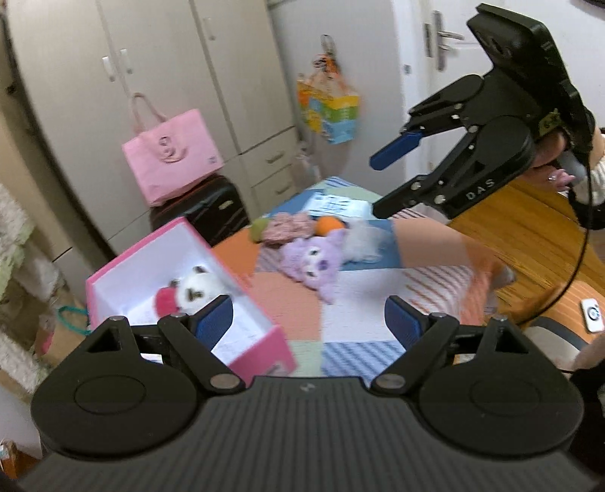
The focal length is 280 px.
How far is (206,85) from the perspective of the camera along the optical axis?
0.99 m

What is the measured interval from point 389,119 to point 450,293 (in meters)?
0.74

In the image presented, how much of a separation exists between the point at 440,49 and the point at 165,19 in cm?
100.8

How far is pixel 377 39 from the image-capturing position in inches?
29.26

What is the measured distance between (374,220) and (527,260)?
113.7 centimetres

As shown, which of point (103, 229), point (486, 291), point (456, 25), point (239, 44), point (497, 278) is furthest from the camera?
point (239, 44)

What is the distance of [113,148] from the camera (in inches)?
32.82

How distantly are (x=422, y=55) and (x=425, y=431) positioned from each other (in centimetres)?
102.9

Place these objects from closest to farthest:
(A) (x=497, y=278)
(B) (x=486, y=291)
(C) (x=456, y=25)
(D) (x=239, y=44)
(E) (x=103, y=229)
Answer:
(B) (x=486, y=291)
(A) (x=497, y=278)
(C) (x=456, y=25)
(E) (x=103, y=229)
(D) (x=239, y=44)

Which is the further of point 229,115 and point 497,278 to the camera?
point 229,115

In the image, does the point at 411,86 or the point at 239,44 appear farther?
the point at 239,44

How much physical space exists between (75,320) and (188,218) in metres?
0.66

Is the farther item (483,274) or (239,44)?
(239,44)

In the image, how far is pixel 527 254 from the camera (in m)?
1.10

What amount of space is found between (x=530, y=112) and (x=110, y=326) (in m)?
0.25

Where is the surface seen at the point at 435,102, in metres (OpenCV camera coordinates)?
(0.120, -0.121, 0.222)

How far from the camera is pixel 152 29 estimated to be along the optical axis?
723mm

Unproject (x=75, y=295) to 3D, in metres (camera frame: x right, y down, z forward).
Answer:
(-1.101, 0.298, 0.989)

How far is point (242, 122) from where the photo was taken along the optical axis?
1.18 m

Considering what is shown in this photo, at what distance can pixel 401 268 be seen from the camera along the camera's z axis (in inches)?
16.59

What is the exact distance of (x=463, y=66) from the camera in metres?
0.86

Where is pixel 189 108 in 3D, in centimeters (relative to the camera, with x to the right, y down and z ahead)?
(-46.6, -50.1, 98.2)

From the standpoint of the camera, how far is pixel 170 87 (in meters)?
0.89
